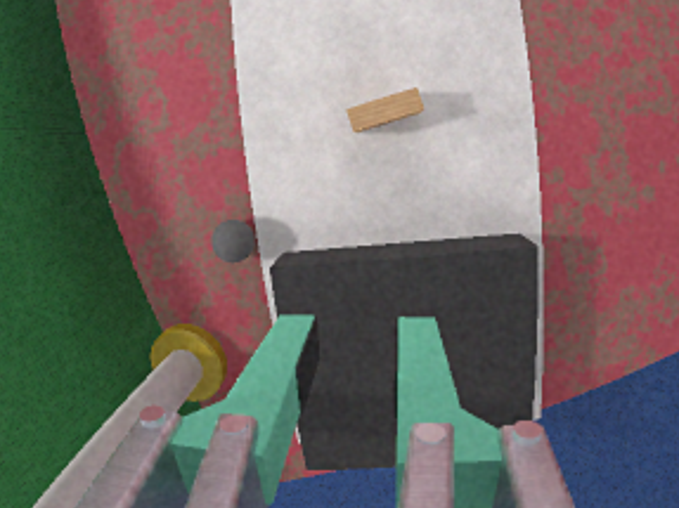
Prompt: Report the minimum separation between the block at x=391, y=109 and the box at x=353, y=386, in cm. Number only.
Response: 11

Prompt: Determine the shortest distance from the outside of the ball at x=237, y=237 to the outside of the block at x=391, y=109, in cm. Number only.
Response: 14

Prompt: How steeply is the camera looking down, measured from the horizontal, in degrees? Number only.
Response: 76

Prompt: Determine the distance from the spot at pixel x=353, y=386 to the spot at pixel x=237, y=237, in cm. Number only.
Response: 18

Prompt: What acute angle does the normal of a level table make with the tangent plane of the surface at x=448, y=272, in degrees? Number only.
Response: 90

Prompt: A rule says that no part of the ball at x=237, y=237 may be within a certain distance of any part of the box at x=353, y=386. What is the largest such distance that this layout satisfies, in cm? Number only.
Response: 3

